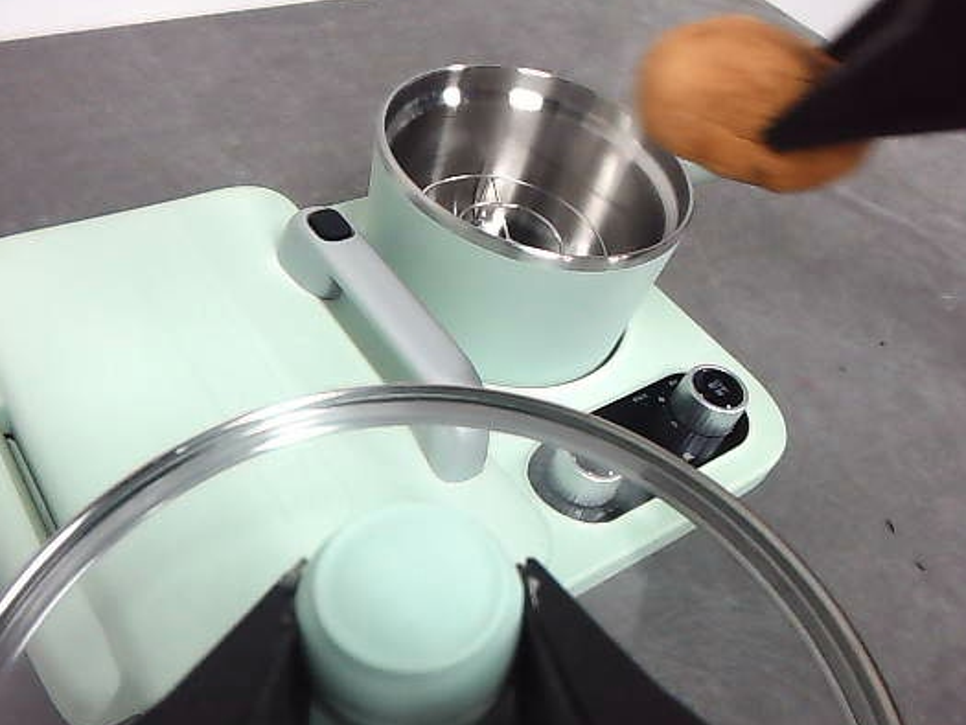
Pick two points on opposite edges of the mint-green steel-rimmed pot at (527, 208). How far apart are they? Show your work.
Actual size ≈ 14.6 cm
Opposite edges: (376, 136), (642, 298)
Size in the image = √((642 - 376)² + (298 - 136)²) = 311 px
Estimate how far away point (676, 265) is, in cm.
60.7
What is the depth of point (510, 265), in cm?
36.2
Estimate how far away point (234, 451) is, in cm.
18.0
